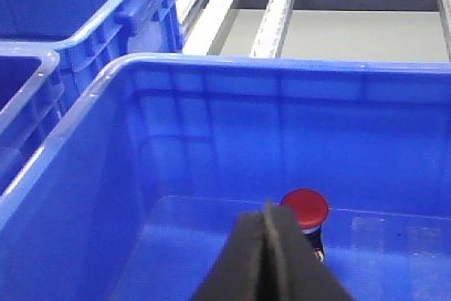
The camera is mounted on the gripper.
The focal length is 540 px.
In image terms, is the red button @ (310, 206) left of the end effector?
No
By how much should the gripper move forward to bring its tips level with the red button @ (310, 206)? (Unit: centimeters)
About 26.7 centimeters
